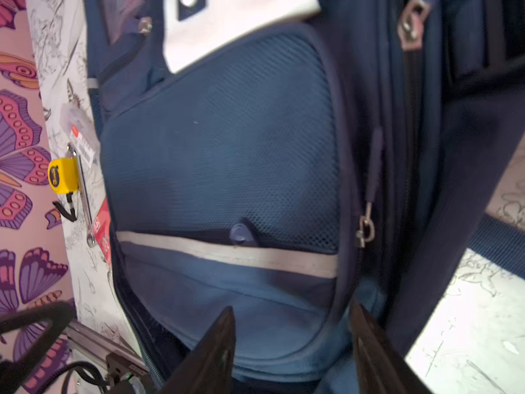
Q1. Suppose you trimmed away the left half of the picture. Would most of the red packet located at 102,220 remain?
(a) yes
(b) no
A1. b

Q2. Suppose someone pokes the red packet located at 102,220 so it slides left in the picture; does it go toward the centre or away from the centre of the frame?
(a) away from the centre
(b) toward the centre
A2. a

